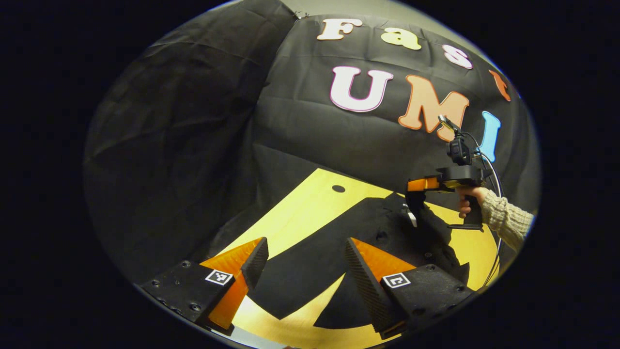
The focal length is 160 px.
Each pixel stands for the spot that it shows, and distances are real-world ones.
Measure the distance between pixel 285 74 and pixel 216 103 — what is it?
0.47 metres

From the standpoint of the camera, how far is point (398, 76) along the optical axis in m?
0.48

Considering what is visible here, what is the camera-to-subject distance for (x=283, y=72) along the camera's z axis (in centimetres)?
70.6

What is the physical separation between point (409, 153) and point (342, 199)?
416 millimetres

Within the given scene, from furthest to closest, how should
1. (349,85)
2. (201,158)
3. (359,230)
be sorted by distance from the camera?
(349,85), (201,158), (359,230)

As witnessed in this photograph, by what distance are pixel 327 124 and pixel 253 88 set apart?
1.546ft

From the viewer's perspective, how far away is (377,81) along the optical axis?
54.4cm

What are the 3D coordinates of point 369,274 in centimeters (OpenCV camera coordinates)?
(3.9, 7.3, 7.6)

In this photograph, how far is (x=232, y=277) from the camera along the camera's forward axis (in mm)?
61

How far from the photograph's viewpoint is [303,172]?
2.751ft

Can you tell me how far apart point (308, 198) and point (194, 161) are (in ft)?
1.57

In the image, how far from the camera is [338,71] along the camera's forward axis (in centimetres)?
60.8

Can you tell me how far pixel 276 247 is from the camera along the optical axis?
0.900 ft

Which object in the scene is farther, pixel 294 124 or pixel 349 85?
pixel 294 124

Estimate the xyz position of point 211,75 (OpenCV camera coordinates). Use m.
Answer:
(-0.390, -0.455, 0.384)

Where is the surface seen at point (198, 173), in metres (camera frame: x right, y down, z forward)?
(-0.468, -0.013, 0.524)

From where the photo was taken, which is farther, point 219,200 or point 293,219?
point 219,200

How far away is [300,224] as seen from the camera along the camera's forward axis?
35.1 cm

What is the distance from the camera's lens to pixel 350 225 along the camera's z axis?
36.4 cm

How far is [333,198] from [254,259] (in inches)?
15.75

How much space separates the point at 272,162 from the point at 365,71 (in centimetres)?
77.8

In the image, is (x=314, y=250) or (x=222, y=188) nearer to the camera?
(x=314, y=250)

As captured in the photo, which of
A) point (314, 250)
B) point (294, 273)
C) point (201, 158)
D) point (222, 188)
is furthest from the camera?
point (222, 188)
